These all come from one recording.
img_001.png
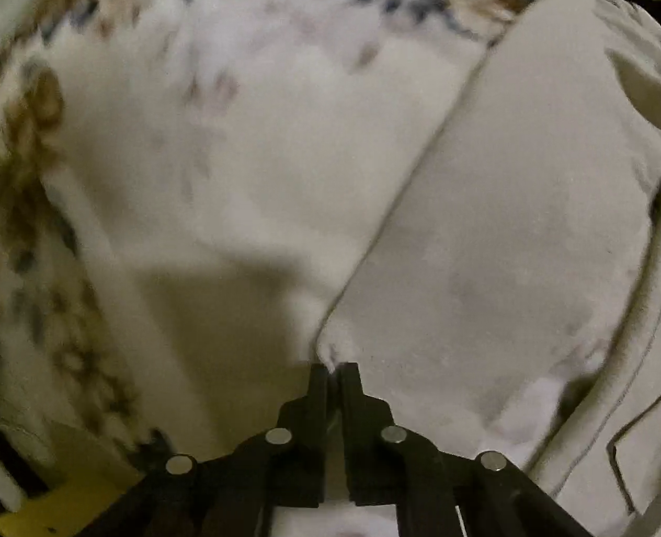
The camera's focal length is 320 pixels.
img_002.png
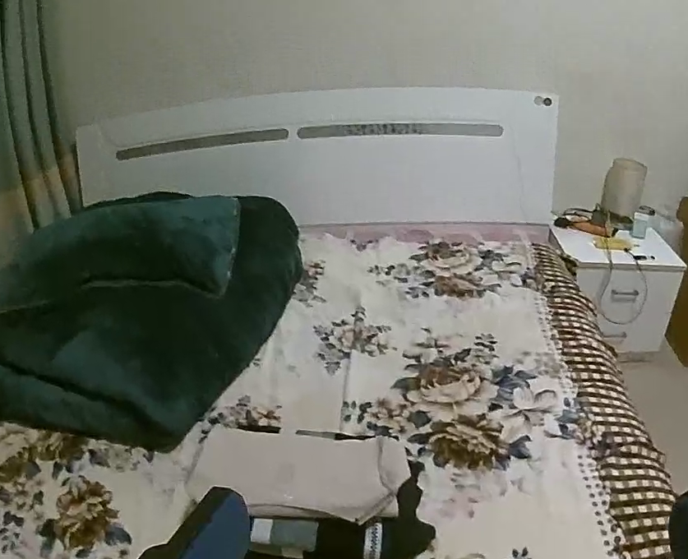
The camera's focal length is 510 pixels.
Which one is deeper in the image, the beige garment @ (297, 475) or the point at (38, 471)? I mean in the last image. The point at (38, 471), by depth.
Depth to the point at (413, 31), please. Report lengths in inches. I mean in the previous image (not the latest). I'd estimate 4.4 inches.
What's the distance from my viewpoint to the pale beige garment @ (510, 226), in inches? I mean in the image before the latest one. Roughly 4.5 inches from the viewpoint.
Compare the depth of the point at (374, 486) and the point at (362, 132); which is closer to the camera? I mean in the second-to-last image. The point at (374, 486), by the look of it.
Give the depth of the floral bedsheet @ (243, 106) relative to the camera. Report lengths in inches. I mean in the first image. About 4.3 inches.
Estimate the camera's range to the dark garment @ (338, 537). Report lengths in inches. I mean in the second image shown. The camera is 26.5 inches from the dark garment @ (338, 537).
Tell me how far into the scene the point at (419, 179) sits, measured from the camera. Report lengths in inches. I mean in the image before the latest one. About 4.5 inches.
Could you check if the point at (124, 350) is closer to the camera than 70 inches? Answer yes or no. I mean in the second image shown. yes
